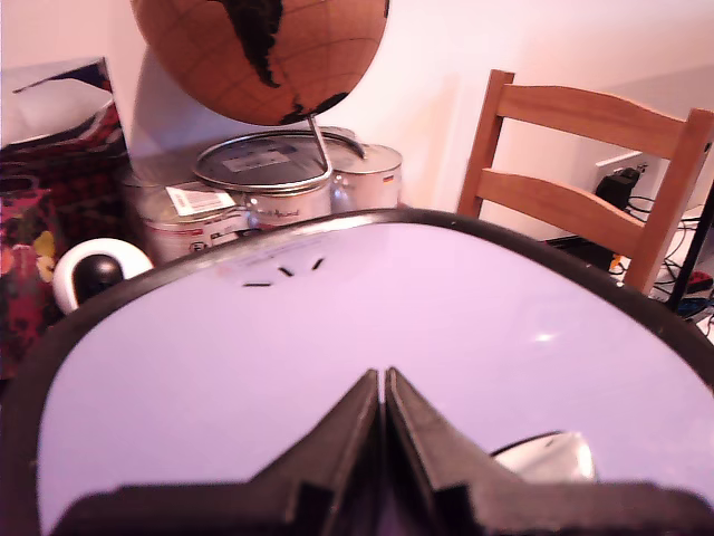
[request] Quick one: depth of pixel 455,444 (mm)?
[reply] Its depth is about 90mm.
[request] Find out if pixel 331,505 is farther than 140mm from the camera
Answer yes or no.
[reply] no
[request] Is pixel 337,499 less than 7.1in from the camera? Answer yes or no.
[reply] yes
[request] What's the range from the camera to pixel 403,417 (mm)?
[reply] About 102mm.
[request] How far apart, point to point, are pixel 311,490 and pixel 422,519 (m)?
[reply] Roughly 0.029m in a straight line.
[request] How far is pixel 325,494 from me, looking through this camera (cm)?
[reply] Close to 7.0cm.
